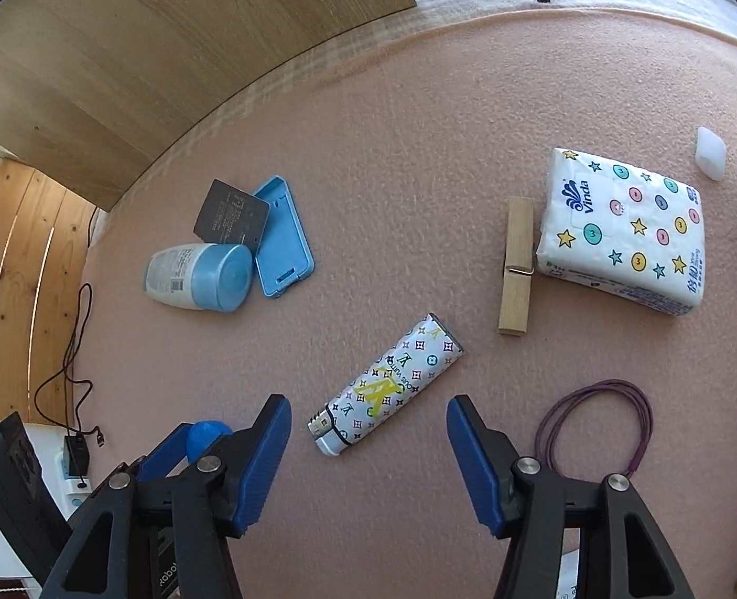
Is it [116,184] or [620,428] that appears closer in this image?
[620,428]

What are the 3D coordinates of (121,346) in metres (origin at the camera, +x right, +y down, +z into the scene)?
(-0.267, 0.047, 0.274)

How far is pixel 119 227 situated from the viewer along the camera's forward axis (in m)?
0.355

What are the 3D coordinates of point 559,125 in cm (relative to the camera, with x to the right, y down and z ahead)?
(10.1, -9.4, 13.2)

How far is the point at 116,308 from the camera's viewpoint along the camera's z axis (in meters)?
0.298

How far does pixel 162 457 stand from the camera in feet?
0.532

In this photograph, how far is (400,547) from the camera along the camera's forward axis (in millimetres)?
121

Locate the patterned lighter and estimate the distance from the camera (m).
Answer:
[387, 385], 0.132 m

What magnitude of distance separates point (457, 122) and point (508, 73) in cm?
5.6

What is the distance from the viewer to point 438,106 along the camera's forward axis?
16.6 cm

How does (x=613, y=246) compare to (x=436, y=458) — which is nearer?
(x=613, y=246)

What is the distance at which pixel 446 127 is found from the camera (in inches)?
6.32

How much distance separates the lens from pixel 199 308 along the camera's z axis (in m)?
0.188

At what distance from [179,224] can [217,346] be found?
14.2cm

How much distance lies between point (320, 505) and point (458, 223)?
159 millimetres

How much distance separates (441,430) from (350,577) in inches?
3.99

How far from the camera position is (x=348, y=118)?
0.194 m

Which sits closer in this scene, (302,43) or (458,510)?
(458,510)
